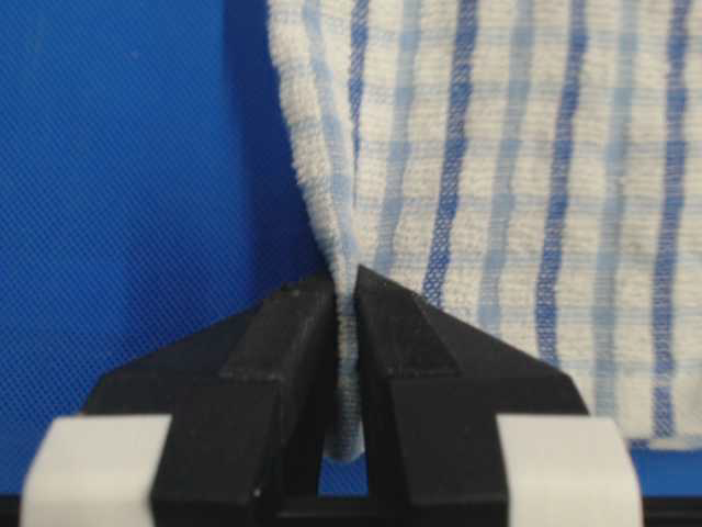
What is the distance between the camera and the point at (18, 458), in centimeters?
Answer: approximately 16.6cm
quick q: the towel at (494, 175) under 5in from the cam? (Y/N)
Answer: N
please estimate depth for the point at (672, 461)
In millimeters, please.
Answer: approximately 179mm
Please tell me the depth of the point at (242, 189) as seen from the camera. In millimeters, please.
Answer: approximately 170mm
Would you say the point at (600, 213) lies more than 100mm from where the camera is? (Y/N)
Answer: Y
